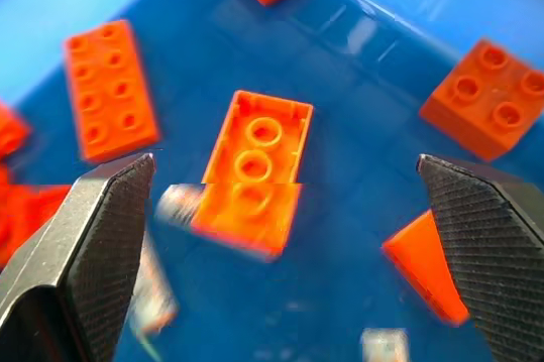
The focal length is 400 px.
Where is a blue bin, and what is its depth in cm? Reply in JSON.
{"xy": [339, 52], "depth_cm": 17.0}
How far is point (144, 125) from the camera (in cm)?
16.2
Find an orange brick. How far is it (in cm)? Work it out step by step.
Position in the image: (106, 81)
Edge pixels: (72, 100), (144, 82)
Apparent span = sqrt((144 - 72)^2 + (100 - 82)^2) = 74 px
Real span: about 3.1 cm
Distance from the camera = focal length * real span / apparent span = 400 * 3.1 / 74 = 16.8 cm
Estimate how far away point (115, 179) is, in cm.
8.0
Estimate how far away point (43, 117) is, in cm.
17.7
